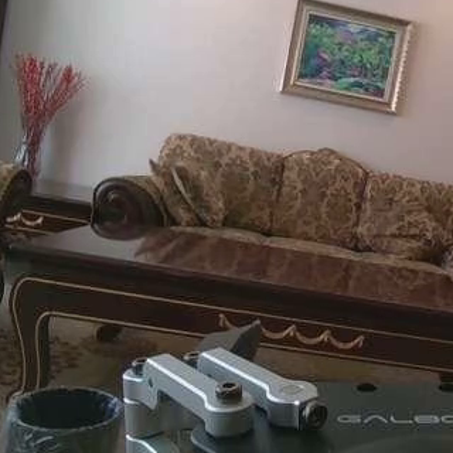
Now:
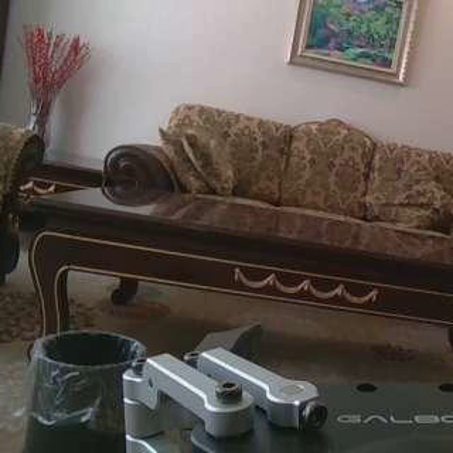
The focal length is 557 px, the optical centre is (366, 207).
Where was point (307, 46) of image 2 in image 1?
[300, 75]
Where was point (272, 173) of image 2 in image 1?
[263, 203]
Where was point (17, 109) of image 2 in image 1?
[8, 138]
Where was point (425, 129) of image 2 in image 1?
[417, 158]
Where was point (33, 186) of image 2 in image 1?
[21, 217]
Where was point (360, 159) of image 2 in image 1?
[352, 189]
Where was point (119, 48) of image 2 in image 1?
[111, 77]
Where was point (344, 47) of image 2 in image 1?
[337, 76]
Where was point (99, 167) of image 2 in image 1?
[88, 200]
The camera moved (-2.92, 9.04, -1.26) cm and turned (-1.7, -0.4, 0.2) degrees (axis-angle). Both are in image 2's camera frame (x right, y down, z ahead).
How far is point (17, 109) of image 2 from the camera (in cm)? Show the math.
Same point in image 1: (8, 138)
Lens distortion: too large to triangulate
Estimated depth: about 357.6 cm
